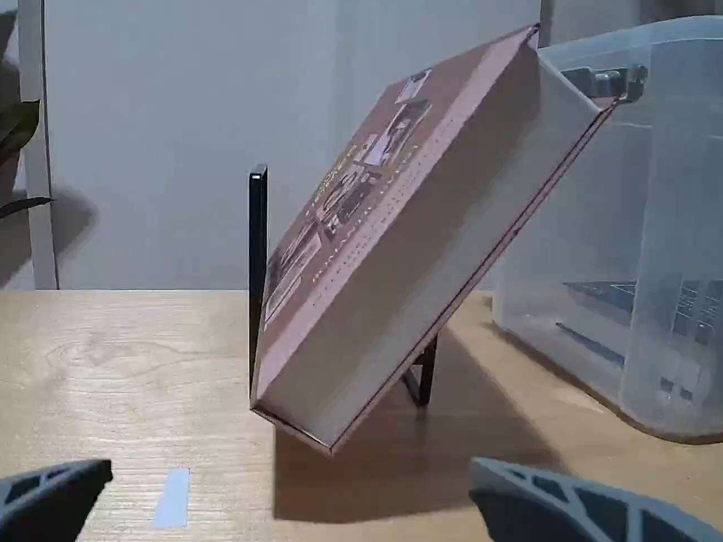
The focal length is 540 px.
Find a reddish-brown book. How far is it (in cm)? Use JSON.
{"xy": [459, 151], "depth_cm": 18.1}
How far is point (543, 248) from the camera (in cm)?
39.5
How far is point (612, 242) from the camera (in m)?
0.32
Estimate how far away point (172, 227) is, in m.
1.53
